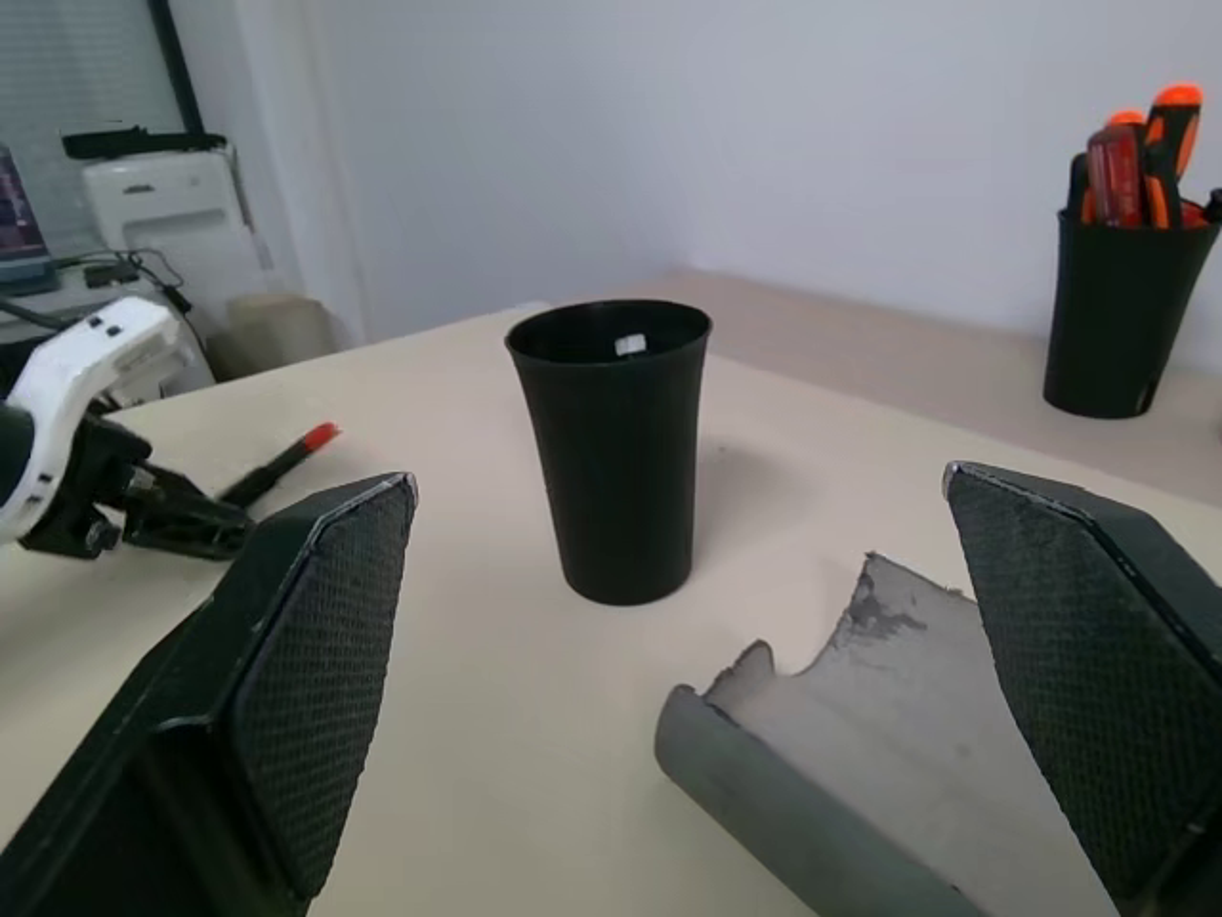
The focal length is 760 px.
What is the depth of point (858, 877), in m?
0.188
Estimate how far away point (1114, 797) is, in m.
0.068
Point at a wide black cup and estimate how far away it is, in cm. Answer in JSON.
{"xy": [631, 453], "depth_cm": 28.8}
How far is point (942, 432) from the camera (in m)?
0.450
